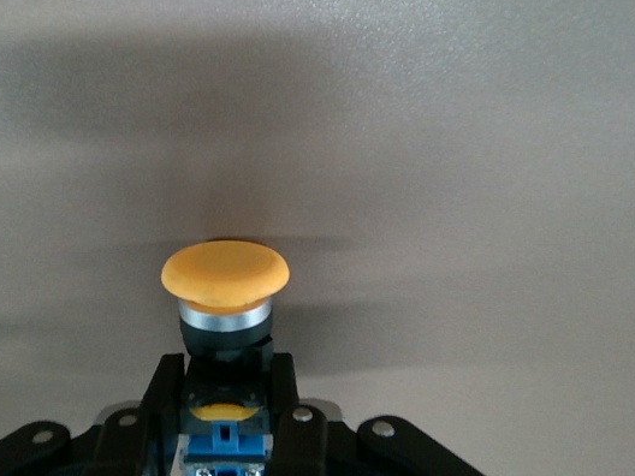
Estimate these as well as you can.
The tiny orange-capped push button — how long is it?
3.8 centimeters
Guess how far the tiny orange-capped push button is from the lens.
13.5 centimeters
